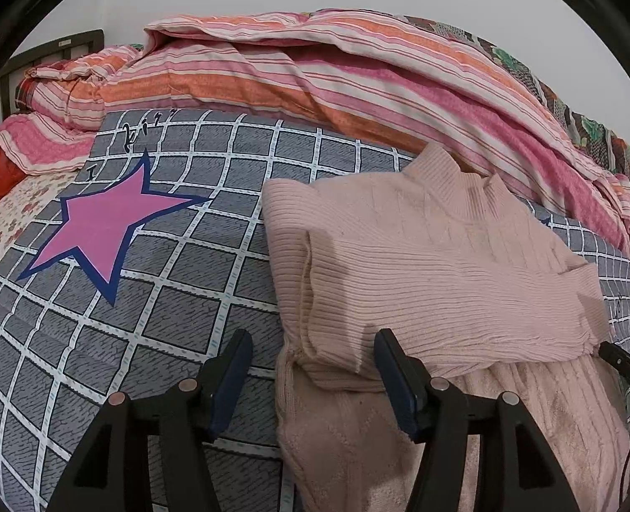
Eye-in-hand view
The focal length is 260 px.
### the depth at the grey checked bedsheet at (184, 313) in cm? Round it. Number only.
12

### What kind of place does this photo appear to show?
A bed covered with fabrics

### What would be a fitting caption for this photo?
Robot grippers near a folded pink sweater

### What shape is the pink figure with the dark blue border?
It is a five-pointed star.

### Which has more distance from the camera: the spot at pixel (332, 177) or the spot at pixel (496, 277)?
spot at pixel (332, 177)

